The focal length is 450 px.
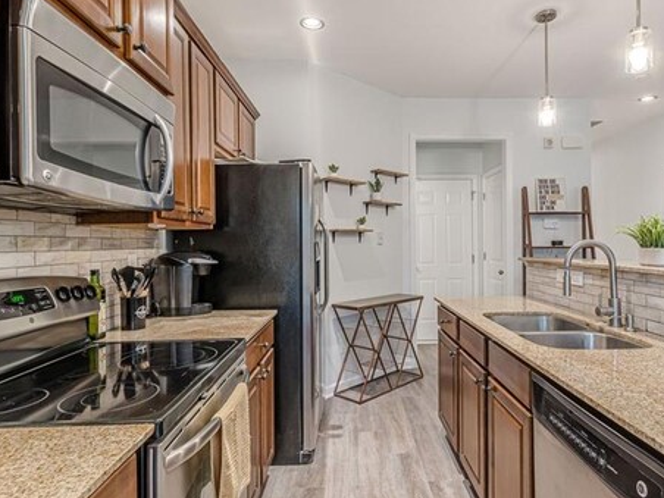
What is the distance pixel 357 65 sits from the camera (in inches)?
147

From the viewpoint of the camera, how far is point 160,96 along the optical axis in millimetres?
1673

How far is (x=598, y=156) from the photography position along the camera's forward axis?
6.51 metres

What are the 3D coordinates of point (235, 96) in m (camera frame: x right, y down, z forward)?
(-0.61, -0.99, 2.98)

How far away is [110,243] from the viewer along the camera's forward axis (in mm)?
2128

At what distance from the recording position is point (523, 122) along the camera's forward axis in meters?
4.53

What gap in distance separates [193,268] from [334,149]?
186 centimetres

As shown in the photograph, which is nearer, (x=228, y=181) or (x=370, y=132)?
(x=228, y=181)

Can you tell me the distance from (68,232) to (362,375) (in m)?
2.82

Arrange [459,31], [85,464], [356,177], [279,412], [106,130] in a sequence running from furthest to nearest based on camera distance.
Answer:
[356,177] → [459,31] → [279,412] → [106,130] → [85,464]

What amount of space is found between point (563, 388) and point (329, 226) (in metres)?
2.74

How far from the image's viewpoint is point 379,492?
7.48ft

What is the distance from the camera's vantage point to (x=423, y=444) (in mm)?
2794

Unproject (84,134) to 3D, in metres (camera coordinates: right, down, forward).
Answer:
(-0.64, -0.30, 1.23)

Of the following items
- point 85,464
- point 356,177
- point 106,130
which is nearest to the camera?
point 85,464

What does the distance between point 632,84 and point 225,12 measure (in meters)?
3.66

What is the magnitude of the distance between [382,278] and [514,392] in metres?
2.75

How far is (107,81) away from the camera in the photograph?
1.31 m

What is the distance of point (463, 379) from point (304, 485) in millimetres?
1015

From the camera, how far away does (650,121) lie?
17.3 ft

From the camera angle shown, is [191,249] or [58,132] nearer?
[58,132]

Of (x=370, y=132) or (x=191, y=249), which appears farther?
(x=370, y=132)

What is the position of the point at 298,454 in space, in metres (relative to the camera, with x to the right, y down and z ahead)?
(-0.18, 1.18, 2.61)
